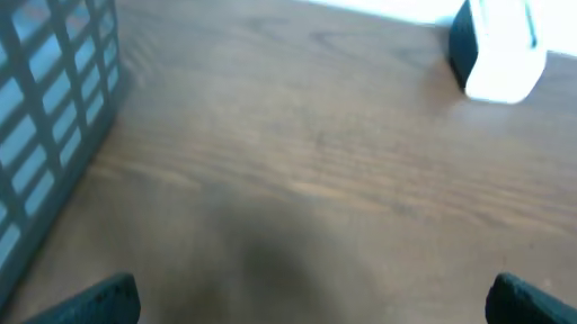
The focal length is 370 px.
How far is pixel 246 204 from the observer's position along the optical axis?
29.8 cm

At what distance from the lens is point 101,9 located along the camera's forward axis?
9.76 inches

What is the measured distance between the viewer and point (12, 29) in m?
0.16

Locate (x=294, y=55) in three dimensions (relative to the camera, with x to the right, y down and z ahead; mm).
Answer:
(8, -127, 440)

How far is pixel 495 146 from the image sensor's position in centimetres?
39.0

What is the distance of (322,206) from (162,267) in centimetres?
13.1

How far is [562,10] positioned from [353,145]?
43.1 cm

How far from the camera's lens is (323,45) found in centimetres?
46.2

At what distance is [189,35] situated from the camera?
43.4 cm

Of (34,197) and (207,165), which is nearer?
(34,197)

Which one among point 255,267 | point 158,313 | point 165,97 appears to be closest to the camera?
point 158,313

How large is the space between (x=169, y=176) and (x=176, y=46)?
18.1 centimetres

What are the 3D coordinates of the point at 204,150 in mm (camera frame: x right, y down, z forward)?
(-73, -10, 327)

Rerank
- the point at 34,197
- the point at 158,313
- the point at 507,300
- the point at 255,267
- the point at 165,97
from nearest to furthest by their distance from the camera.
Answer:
1. the point at 507,300
2. the point at 34,197
3. the point at 158,313
4. the point at 255,267
5. the point at 165,97

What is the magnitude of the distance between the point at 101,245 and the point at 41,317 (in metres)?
0.21

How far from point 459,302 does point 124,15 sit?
0.46 m

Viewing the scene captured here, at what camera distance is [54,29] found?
194mm

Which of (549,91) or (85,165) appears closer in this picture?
(85,165)

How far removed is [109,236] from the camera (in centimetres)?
26.5

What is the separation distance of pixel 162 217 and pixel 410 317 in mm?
196

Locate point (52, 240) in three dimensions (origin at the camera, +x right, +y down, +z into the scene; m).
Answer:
(-0.160, 0.053, 0.258)

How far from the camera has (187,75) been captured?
38.7 cm

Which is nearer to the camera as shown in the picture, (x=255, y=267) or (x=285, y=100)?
(x=255, y=267)
